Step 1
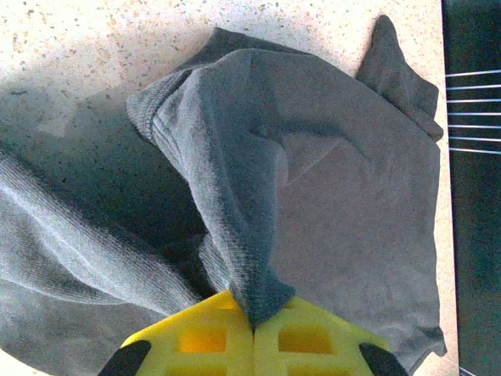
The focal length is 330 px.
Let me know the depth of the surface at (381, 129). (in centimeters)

Its depth is about 35.7 centimeters.

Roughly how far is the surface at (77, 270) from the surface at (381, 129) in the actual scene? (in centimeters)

They're about 31.4 centimeters apart.

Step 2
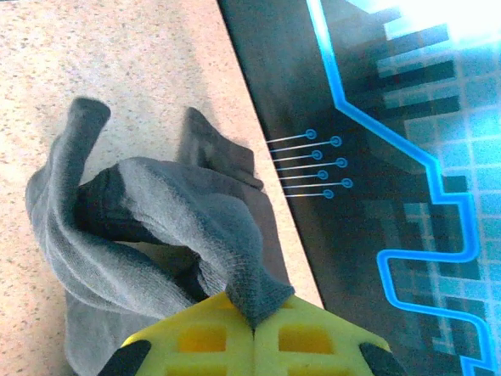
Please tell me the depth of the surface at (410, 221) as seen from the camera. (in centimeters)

It's 51.0 centimeters away.

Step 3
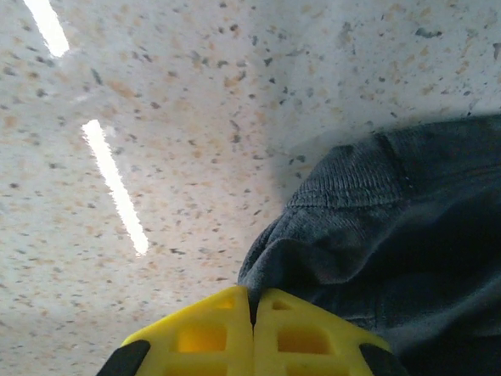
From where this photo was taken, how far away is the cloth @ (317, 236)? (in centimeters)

Estimated at 10.4 centimeters.

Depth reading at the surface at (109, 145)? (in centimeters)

Somewhere near 11.1 centimeters.

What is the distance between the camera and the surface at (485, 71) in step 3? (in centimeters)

Around 10.5 centimeters.

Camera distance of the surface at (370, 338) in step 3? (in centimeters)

Depth: 6.5 centimeters.

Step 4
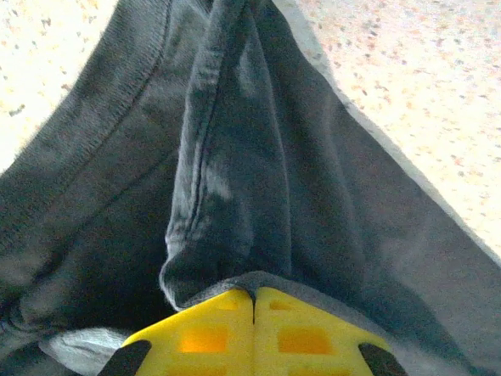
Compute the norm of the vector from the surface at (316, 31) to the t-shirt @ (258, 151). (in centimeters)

They're about 6.7 centimeters apart.

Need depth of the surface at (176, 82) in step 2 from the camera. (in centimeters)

Depth: 44.5 centimeters.

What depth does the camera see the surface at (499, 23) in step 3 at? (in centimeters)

About 9.7 centimeters.

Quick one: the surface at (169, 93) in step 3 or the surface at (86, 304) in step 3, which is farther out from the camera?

The surface at (86, 304) in step 3 is further.

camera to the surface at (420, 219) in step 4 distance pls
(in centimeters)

21.1 centimeters from the camera.

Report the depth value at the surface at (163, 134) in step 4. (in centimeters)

Roughly 15.9 centimeters.

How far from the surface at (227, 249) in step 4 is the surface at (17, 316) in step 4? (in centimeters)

My estimate is 11.5 centimeters.

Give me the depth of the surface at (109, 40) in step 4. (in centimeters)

The depth is 14.1 centimeters.

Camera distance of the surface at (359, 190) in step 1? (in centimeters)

Approximately 36.0 centimeters.

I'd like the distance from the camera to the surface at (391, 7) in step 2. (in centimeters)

Around 39.4 centimeters.

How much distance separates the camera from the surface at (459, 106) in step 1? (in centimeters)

It's 45.8 centimeters away.

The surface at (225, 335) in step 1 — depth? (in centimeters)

It's 7.1 centimeters away.

